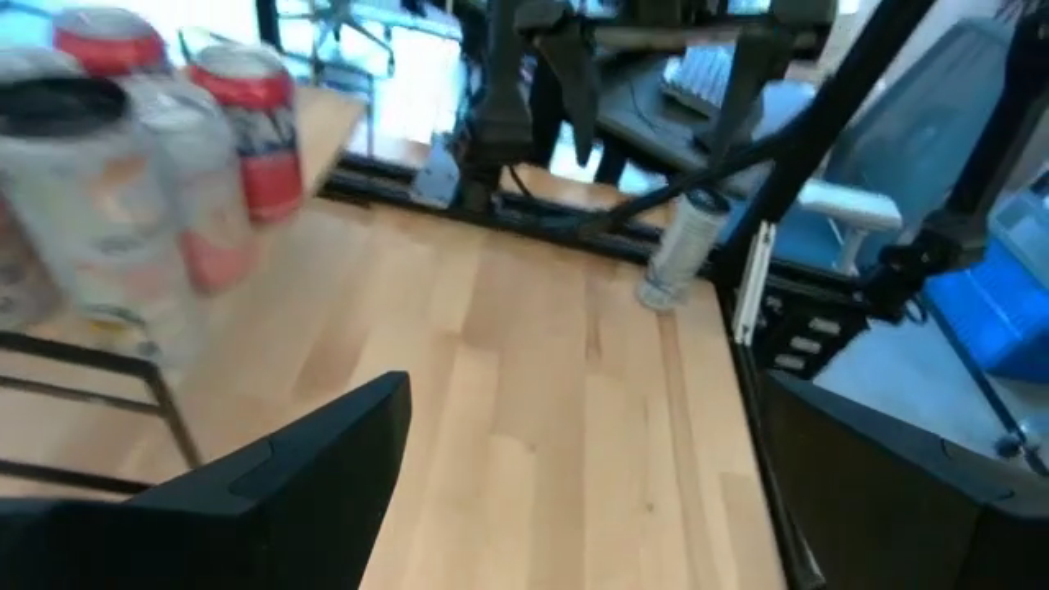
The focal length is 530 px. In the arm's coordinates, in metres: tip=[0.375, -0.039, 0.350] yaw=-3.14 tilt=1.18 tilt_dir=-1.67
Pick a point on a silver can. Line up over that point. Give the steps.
Silver can: pixel (30, 297)
Spot straight below the gripper: below the picture
Error right in the picture ≈ -0.265 m
Error up in the picture ≈ 0.157 m
Picture right, in the arm's axes = (cos(yaw), sin(yaw)) = (cos(-3.14), sin(-3.14)) = (-1.000, -0.002)
Picture up, in the arm's axes = (-sin(yaw), cos(yaw)) = (0.002, -1.000)
Move = error right × picture right + error up × picture up = -0.265 × (-1.000, -0.002) + 0.157 × (0.002, -1.000) = (0.265, -0.156) m
Target = tip + move = (0.375, -0.039) + (0.265, -0.156) = (0.640, -0.195) m
Length of the move = √(0.265² + (-0.156)²) = 0.308 m
Lined up to begin with (within 0.02 m)? 0.308 ≥ 0.02, so no
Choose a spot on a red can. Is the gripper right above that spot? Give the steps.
Red can: pixel (104, 35)
Spot straight below the gripper: below the picture
Error right in the picture ≈ -0.248 m
Error up in the picture ≈ 0.257 m
Picture right, in the arm's axes = (cos(yaw), sin(yaw)) = (cos(-3.14), sin(-3.14)) = (-1.000, -0.002)
Picture up, in the arm's axes = (-sin(yaw), cos(yaw)) = (0.002, -1.000)
Move = error right × picture right + error up × picture up = -0.248 × (-1.000, -0.002) + 0.257 × (0.002, -1.000) = (0.249, -0.257) m
Target = tip + move = (0.375, -0.039) + (0.249, -0.257) = (0.624, -0.296) m
Length of the move = √(0.249² + (-0.257)²) = 0.358 m
Lined up (within 0.02 m)? 0.358 ≥ 0.02, so no
